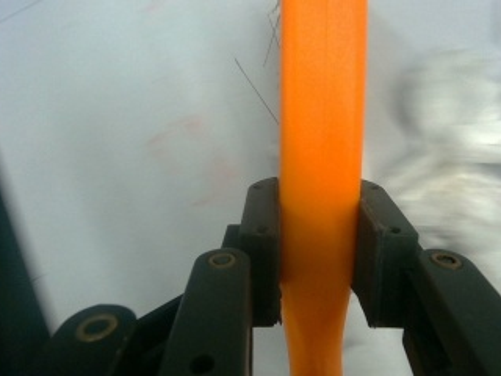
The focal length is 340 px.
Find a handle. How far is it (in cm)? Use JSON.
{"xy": [323, 157], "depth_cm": 8.7}
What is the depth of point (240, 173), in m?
0.168
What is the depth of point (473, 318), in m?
0.054
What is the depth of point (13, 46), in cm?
19.5
